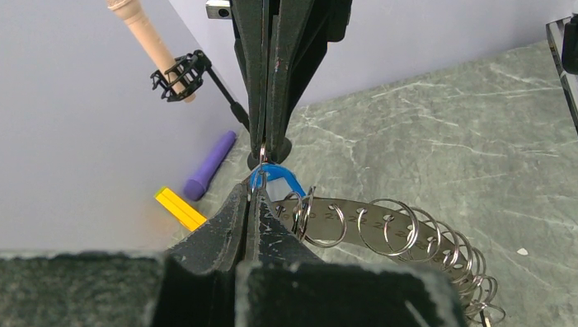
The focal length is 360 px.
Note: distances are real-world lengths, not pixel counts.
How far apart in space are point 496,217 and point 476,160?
0.342 ft

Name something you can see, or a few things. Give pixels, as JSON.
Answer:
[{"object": "blue-headed key", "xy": [279, 177]}]

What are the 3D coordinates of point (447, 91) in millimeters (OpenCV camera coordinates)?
(286, -131, 659)

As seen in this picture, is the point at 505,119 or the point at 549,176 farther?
the point at 505,119

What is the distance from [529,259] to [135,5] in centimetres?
61.8

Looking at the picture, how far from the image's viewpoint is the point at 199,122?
888 mm

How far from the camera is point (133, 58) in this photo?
75.1cm

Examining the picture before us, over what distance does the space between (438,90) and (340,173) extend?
0.803 ft

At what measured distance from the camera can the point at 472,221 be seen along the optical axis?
0.451m

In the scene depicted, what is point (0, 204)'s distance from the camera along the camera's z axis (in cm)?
52.5

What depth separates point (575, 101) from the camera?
504 millimetres

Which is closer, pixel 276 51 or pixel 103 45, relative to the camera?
pixel 276 51

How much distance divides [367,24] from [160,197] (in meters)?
0.560

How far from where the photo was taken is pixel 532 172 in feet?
1.510

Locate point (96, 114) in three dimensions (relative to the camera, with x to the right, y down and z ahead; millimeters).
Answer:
(-377, -97, 667)

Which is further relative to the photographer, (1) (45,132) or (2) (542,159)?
(1) (45,132)

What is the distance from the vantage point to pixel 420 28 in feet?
2.358

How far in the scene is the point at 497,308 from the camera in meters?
0.368
